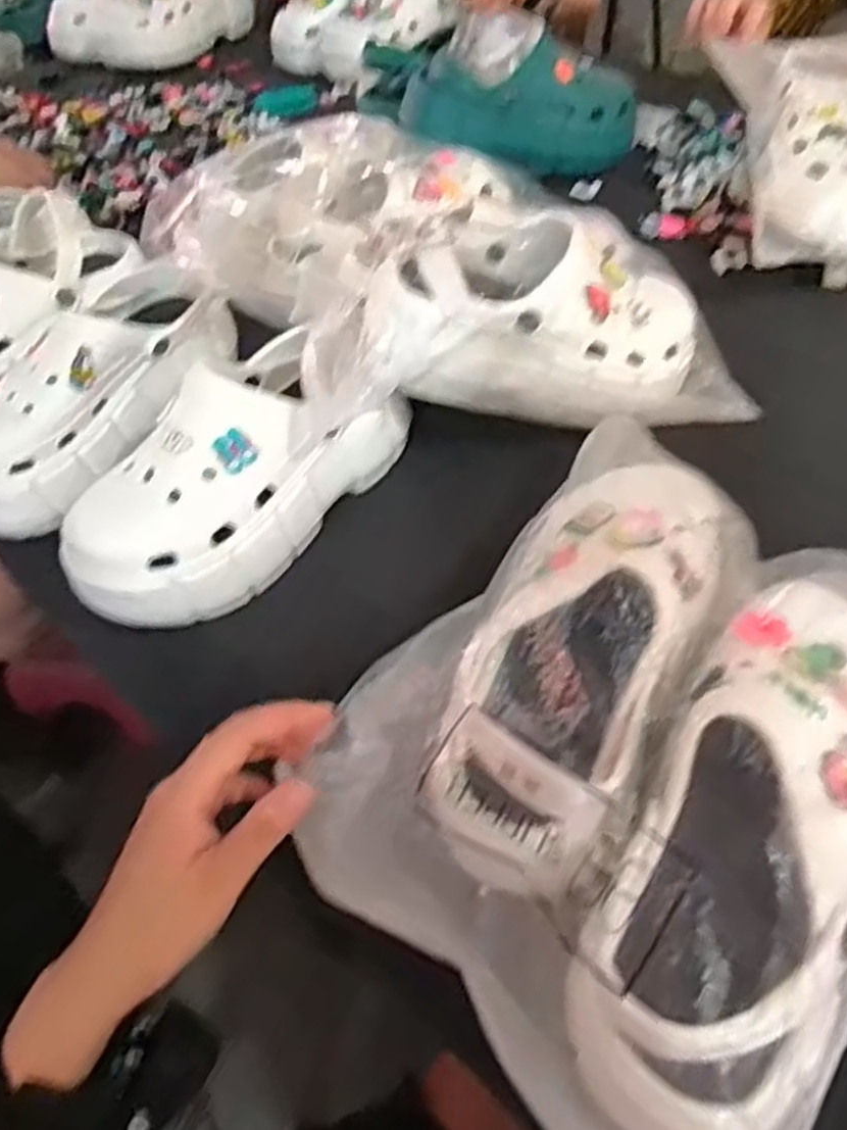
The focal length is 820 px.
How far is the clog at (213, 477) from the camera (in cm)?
53.0
